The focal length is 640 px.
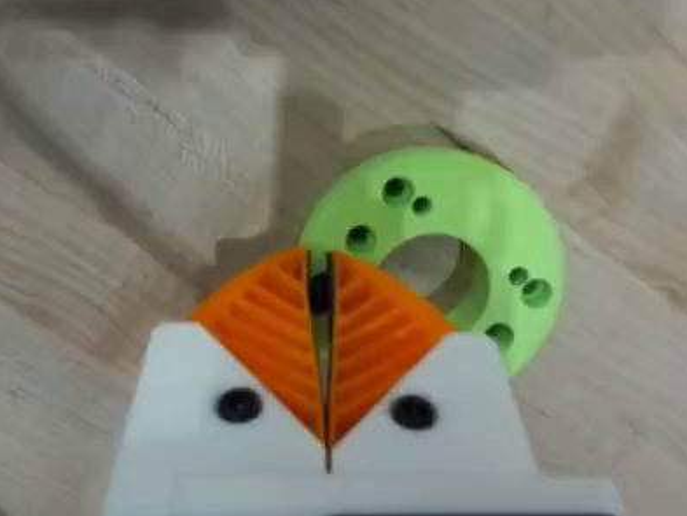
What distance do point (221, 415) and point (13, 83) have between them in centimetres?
12.9

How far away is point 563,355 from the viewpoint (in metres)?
0.245

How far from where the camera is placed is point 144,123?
201mm

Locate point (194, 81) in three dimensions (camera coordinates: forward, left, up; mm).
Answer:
(199, 47, 56)

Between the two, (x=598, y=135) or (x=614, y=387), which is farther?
(x=614, y=387)

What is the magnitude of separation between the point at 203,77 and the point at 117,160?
0.128 feet

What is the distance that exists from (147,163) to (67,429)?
105 millimetres

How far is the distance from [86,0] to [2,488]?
180mm

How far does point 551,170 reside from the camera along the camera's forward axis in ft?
0.725

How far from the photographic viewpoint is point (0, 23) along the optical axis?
18.7 centimetres

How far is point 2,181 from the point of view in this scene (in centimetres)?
20.2

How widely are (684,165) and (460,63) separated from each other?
0.087 metres

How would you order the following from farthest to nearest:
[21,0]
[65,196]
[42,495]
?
[42,495] → [65,196] → [21,0]

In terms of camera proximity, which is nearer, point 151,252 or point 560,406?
point 151,252

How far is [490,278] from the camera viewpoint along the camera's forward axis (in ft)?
0.684

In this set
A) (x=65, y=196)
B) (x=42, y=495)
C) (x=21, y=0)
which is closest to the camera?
(x=21, y=0)

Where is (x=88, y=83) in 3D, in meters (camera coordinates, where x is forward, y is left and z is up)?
(0.195, 0.080, 0.055)

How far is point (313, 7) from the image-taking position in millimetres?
196

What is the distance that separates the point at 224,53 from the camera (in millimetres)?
197

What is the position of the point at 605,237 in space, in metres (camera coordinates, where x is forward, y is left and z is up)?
(0.231, -0.092, 0.008)

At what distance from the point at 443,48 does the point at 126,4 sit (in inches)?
3.92

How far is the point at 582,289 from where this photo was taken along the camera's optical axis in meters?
0.237

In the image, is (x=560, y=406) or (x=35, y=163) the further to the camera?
(x=560, y=406)
